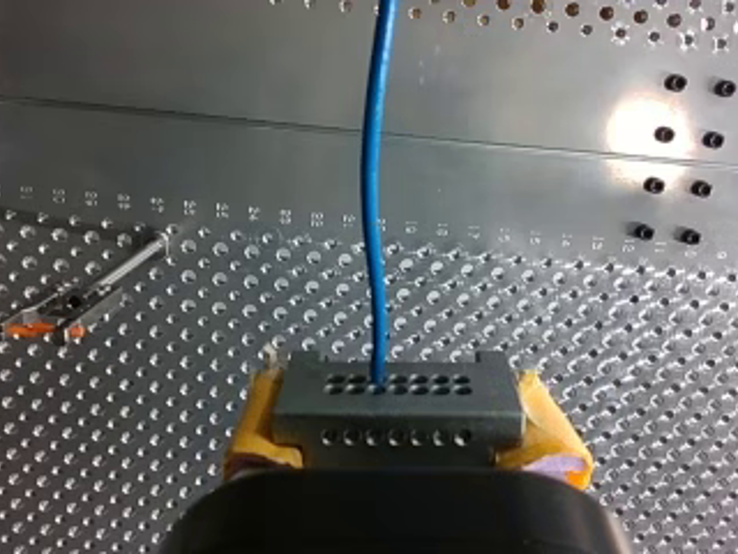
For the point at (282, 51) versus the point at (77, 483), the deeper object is the point at (77, 483).
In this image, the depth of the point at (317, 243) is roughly 0.444 m.
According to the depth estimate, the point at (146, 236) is 0.445 m from the camera.
